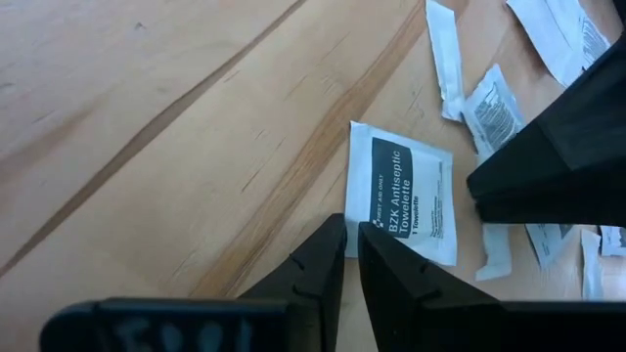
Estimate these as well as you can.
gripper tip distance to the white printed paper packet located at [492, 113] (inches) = 5
